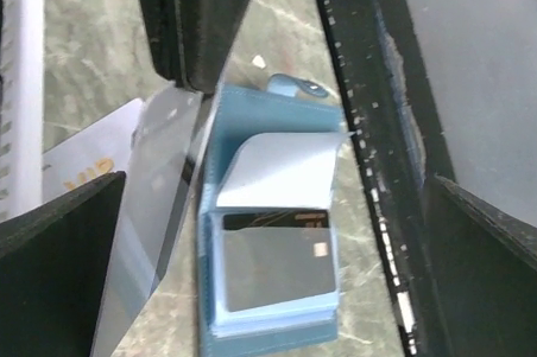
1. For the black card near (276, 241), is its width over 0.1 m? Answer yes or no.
no
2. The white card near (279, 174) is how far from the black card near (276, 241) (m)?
0.040 m
